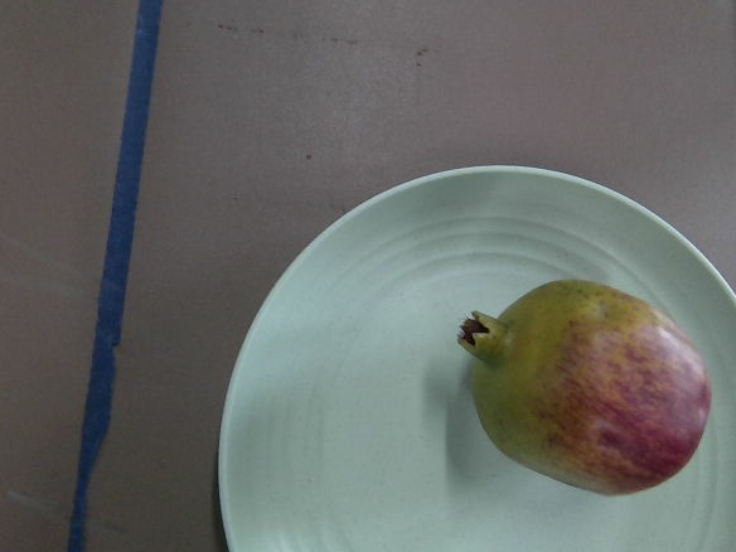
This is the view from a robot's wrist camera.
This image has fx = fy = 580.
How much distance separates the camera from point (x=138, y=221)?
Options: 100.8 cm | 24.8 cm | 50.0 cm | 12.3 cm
24.8 cm
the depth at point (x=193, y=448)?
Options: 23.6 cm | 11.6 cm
23.6 cm
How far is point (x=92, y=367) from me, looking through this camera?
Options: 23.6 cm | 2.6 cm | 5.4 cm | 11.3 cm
23.6 cm
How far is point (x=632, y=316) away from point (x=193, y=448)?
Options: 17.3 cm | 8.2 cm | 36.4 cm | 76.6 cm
17.3 cm
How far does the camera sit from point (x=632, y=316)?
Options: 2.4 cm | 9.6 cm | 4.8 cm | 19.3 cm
19.3 cm
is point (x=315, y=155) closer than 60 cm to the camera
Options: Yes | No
Yes
